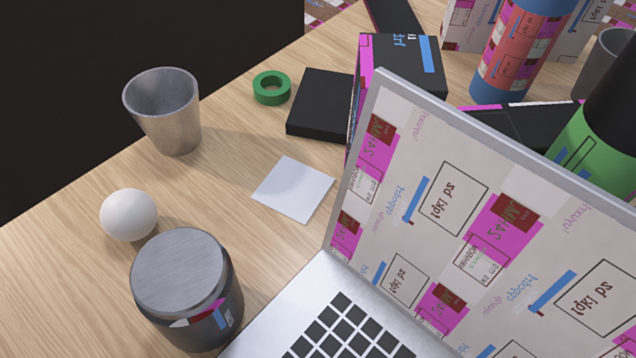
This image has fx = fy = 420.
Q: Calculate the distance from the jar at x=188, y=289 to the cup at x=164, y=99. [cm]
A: Roughly 29.7 centimeters in a straight line.
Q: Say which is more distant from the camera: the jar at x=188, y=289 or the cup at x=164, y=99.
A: Looks like the cup.
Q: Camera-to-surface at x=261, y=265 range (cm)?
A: Close to 44.7 centimeters.
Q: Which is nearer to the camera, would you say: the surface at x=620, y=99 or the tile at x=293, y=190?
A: the surface at x=620, y=99
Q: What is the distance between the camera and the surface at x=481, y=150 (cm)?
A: That's 27.2 centimeters.
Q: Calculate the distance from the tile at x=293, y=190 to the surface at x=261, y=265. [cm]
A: Best guess: 10.1 centimeters.
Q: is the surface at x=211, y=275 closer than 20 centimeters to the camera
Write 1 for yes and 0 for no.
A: 0
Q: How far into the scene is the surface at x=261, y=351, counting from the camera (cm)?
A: Around 38.4 centimeters.
